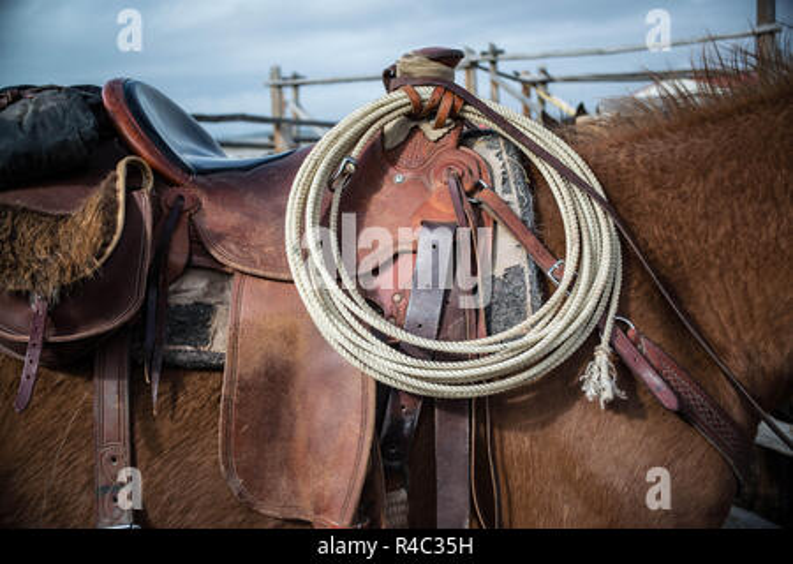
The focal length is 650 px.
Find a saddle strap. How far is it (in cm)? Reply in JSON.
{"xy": [645, 358], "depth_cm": 82.7}
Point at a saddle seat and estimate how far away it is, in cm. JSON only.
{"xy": [210, 180], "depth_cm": 93.6}
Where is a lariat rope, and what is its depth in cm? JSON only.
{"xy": [487, 351], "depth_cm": 80.3}
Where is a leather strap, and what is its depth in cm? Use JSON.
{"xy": [159, 298], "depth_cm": 86.3}
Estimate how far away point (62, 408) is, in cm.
85.3
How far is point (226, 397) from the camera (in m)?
0.84
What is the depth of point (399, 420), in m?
0.84
